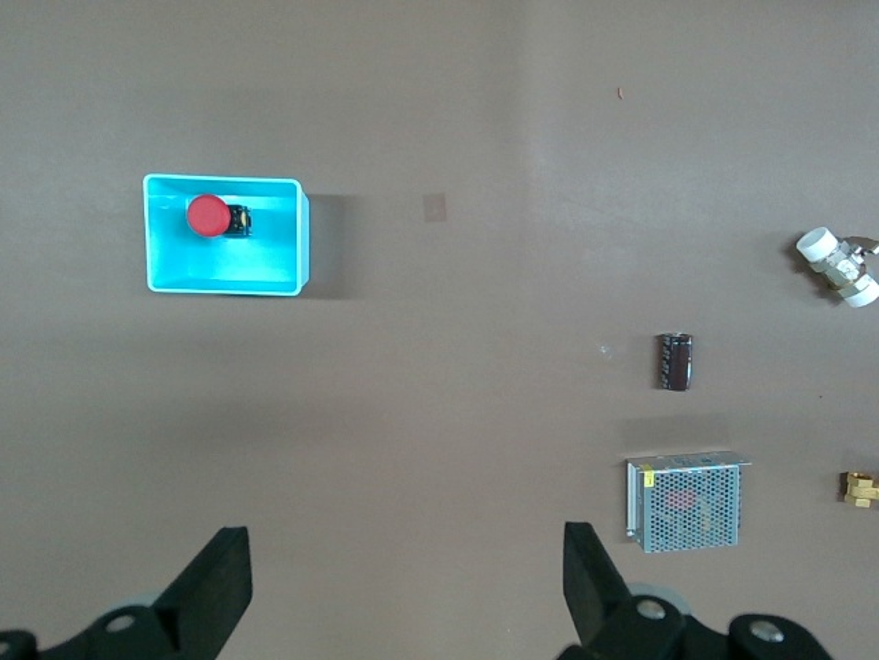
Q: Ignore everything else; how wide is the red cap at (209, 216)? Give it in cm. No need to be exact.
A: 4cm
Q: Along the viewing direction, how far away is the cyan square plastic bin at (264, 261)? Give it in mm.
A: 570mm
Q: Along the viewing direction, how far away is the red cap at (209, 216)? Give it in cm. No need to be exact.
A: 49cm
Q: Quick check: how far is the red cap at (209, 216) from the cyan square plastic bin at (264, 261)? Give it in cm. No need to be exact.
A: 9cm
